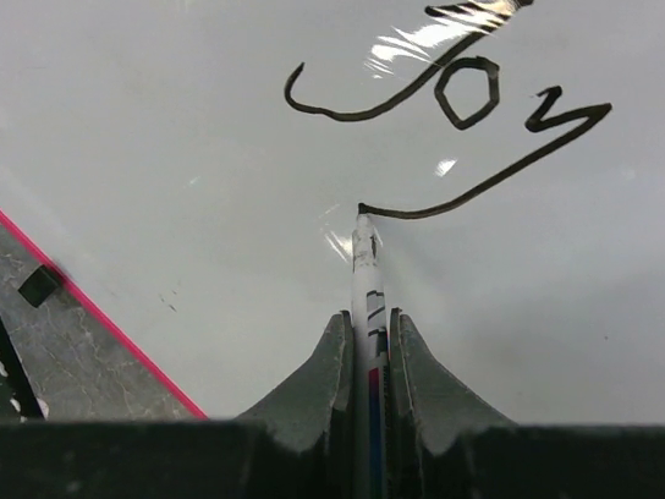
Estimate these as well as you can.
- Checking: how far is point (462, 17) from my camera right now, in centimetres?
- 15.3 cm
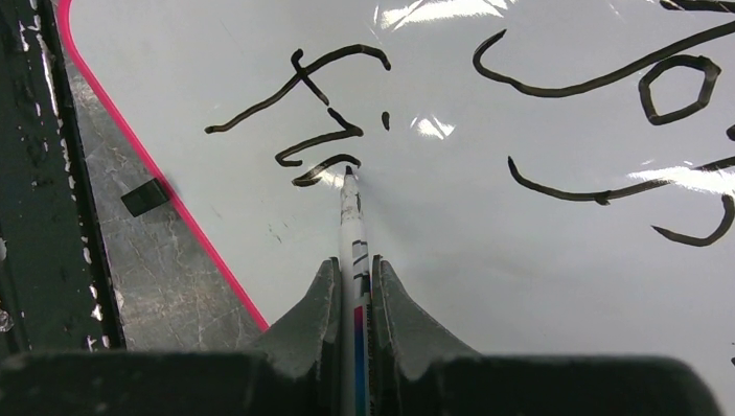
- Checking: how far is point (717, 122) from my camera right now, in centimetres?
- 13.8 cm
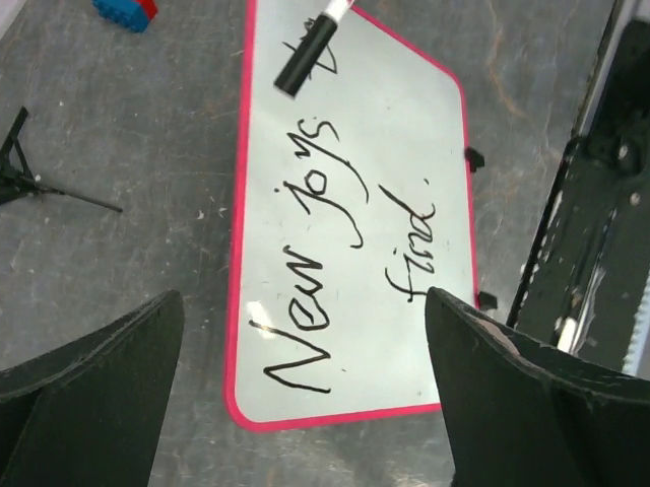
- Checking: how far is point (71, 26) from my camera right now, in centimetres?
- 54.8 cm
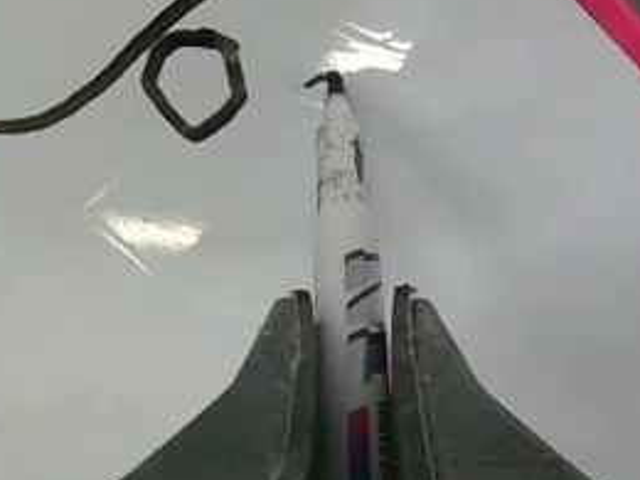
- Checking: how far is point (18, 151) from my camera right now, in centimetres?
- 21.0 cm
